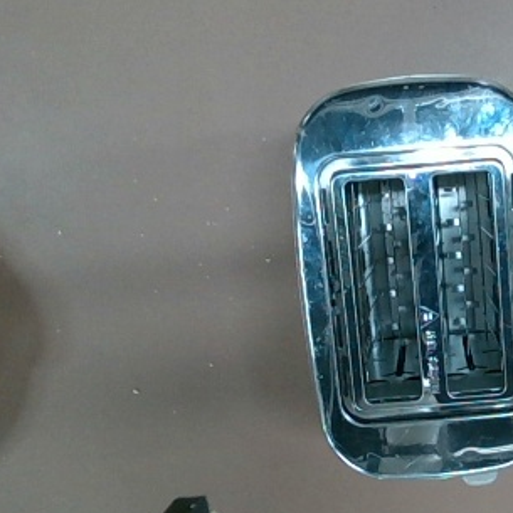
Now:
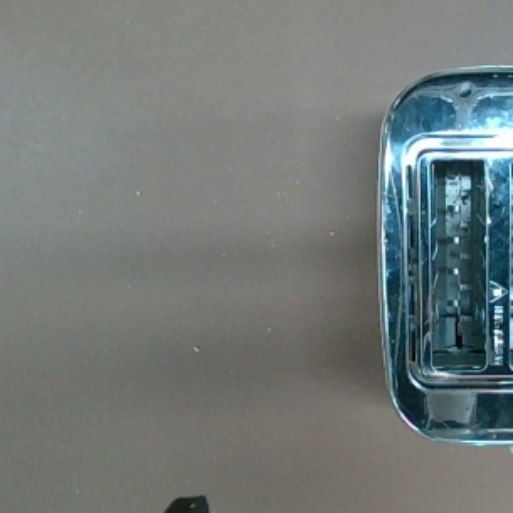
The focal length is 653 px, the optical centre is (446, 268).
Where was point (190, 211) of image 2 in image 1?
[117, 247]
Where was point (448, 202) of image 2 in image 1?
[384, 219]
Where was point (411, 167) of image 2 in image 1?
[325, 190]
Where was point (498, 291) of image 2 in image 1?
[429, 316]
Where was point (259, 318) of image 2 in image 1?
[199, 354]
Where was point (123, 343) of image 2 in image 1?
[57, 391]
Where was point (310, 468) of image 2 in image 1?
[265, 506]
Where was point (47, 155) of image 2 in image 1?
out of view
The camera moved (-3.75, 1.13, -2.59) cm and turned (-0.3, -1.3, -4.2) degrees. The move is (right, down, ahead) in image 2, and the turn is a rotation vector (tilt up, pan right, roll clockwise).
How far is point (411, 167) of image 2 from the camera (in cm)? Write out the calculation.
Same point in image 1: (325, 190)
Lens distortion: small
Without the rotation = (325, 190) rotated by (0.3, 1.3, 4.2) degrees = (346, 179)
Disparity in x = 346 - 411 = -65 px
Pixels from centre = 346 - 446 = -100 px
Depth = (focal length * move right - pixels from centre * move ahead) / disparity = (653 * (-3.75) - (-100) * (-2.59)) / (-65) = (-2448.75 - 259) / (-65) = -2707.75 / (-65) = 41.7 cm
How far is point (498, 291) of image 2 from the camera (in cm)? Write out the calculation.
Same point in image 1: (429, 316)
Lens distortion: small
Without the rotation = (429, 316) rotated by (0.3, 1.3, 4.2) degrees = (440, 312)
Disparity in x = 440 - 498 = -58 px
Pixels from centre = 440 - 446 = -6 px
Depth = (focal length * move right - pixels from centre * move ahead) / disparity = (653 * (-3.75) - (-6) * (-2.59)) / (-58) = (-2448.75 - 15.54) / (-58) = -2464.29 / (-58) = 42.5 cm
